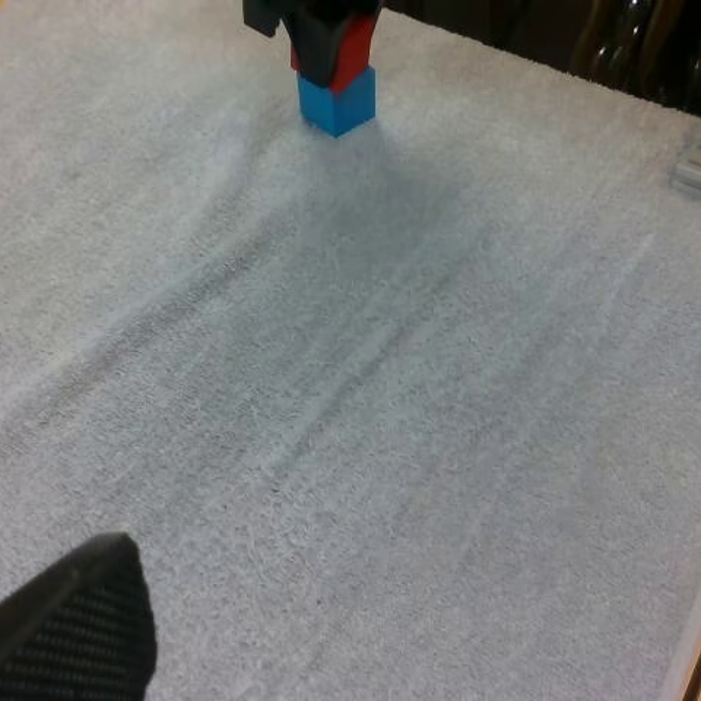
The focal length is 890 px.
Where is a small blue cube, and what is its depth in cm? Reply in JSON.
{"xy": [341, 113], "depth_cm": 65.2}
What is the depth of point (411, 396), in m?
0.509
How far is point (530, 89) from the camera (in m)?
0.699
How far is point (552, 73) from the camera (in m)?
0.713
